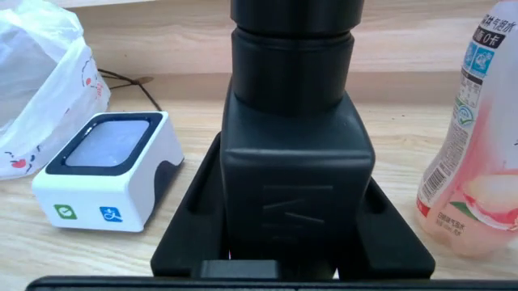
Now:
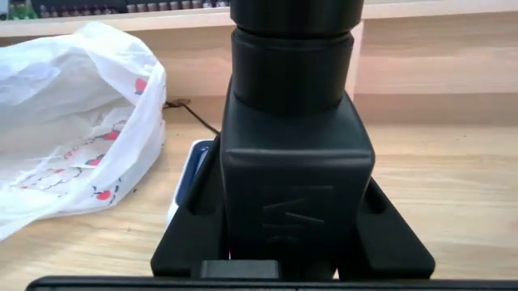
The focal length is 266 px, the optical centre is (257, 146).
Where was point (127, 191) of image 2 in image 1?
[48, 160]
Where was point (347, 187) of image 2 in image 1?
on the gripper
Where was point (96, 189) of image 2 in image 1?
[13, 157]
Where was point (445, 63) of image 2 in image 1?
[406, 36]
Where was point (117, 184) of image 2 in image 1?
[34, 154]
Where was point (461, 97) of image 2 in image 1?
[424, 74]
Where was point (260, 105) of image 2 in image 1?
on the gripper
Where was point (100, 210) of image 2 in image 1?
[20, 177]
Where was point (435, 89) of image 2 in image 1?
[397, 65]
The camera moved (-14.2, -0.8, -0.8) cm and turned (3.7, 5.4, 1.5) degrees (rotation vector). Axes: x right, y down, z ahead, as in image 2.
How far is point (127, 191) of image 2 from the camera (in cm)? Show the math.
Match in image 1: (48, 160)
Lens distortion: small
Corrected for the turn = (48, 160) rotated by (-3.7, -5.4, -1.5) degrees = (3, 186)
Parallax in x = 3 - 127 = -124 px
Pixels from centre = 3 - 257 = -254 px
Depth = (focal length * move right - pixels from centre * move ahead) / parallax = (266 * (-14.2) - (-254) * (-0.8)) / (-124) = (-3777.2 - 203.2) / (-124) = -3980.4 / (-124) = 32.1 cm
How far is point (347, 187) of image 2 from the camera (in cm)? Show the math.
Match in image 1: it moves with the camera, so can't triangulate
Depth: about 6.2 cm
